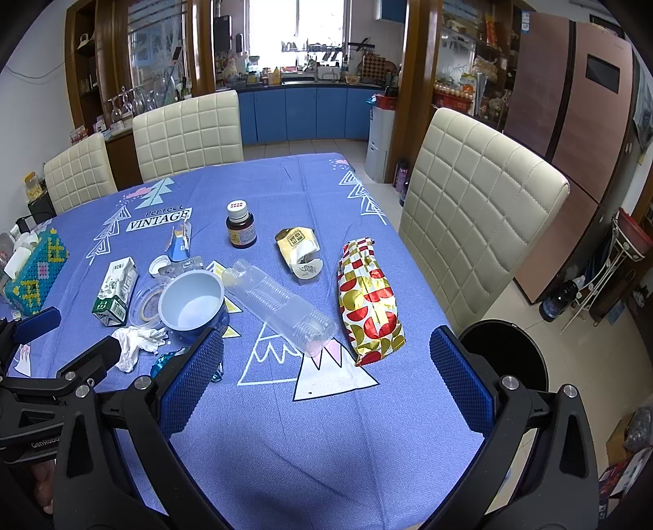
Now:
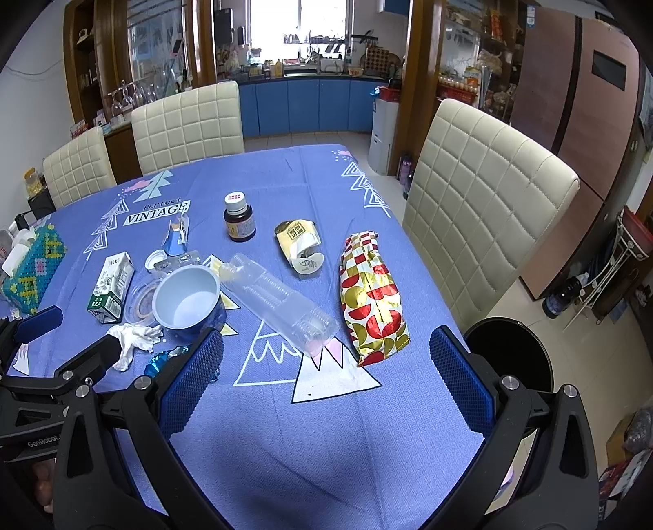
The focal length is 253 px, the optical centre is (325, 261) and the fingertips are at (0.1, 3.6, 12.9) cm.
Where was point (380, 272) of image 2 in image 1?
[377, 276]
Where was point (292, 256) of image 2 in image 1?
[292, 262]
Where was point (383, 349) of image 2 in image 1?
[380, 349]
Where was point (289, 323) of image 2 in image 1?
[290, 325]
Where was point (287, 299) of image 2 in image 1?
[288, 303]
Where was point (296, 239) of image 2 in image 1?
[296, 245]
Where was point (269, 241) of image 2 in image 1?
[270, 248]
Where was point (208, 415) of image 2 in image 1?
[211, 414]
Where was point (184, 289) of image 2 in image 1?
[188, 293]
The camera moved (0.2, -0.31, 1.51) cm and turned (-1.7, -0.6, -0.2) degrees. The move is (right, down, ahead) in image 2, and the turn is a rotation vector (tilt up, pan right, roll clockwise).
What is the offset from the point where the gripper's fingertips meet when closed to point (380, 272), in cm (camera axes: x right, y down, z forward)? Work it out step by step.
Match in image 1: (377, 276)
Lens distortion: small
Corrected for the turn = (377, 276) rotated by (1.7, 0.6, 0.2) degrees = (380, 269)
Shift in y = 269 - 272 = -3 px, too small to triangulate
Estimated depth: about 26.7 cm
Right of the camera: about 6.0 cm
Down from the camera: about 1.1 cm
Offset = (right, down, depth) - fingertips = (6.0, 1.1, 26.7) - (0.1, 3.6, 12.9) = (5.9, -2.5, 13.8) cm
If I closed now, would that point be between the fingertips? no
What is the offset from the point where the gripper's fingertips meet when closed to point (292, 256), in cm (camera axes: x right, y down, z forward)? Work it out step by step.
Match in image 1: (292, 262)
Lens distortion: small
Corrected for the turn = (292, 262) rotated by (1.7, 0.6, 0.2) degrees = (295, 254)
Shift in x = 295 - 292 = 3 px, too small to triangulate
Estimated depth: about 32.2 cm
Right of the camera = (x - centre x) * depth / focal length = (292 - 325) * 32.2 / 253 = -4.2 cm
Down from the camera = (y - centre y) * depth / focal length = (256 - 261) * 32.2 / 253 = -0.6 cm
Offset = (right, down, depth) - fingertips = (-4.2, -0.6, 32.2) - (0.1, 3.6, 12.9) = (-4.3, -4.2, 19.3) cm
If I closed now, would that point be between the fingertips? no
